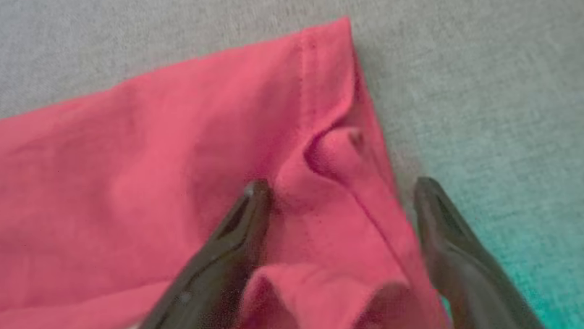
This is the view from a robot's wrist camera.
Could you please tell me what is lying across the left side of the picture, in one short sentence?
It is a piece of red cloth with a stitched hem.
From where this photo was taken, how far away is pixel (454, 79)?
roughly 4.2 in
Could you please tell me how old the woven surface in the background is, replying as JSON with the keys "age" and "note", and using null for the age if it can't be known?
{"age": null, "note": "I can't tell the age of the surface from a photo."}
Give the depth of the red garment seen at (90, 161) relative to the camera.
roughly 4.8 in
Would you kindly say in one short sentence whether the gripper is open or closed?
The gripper is open.
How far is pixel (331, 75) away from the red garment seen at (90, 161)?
roughly 3.2 in
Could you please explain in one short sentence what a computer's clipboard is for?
It temporarily holds copied or cut data so that it can be pasted elsewhere.
